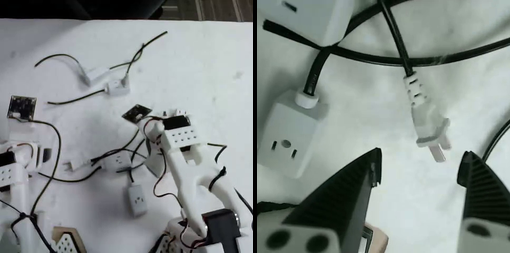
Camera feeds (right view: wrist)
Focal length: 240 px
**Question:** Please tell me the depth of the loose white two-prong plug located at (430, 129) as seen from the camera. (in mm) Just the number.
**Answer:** 125

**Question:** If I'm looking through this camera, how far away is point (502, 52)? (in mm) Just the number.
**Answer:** 120

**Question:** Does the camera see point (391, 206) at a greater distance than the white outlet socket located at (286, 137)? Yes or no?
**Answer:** yes

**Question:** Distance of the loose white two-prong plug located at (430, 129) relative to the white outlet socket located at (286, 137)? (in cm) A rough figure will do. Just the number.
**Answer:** 8

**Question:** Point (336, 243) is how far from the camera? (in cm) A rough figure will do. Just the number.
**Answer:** 7

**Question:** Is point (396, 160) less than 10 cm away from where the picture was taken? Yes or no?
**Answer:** no

